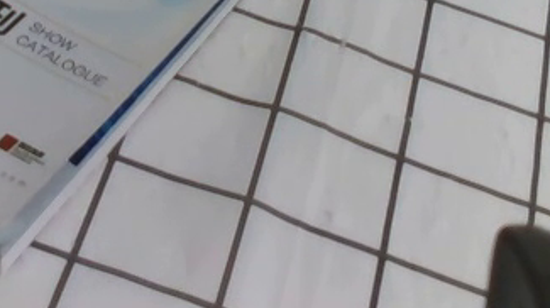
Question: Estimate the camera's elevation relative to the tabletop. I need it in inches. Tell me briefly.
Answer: The camera is 12.0 inches above the tabletop.

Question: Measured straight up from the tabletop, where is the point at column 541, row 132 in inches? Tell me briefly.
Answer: The point at column 541, row 132 is 0.0 inches above the tabletop.

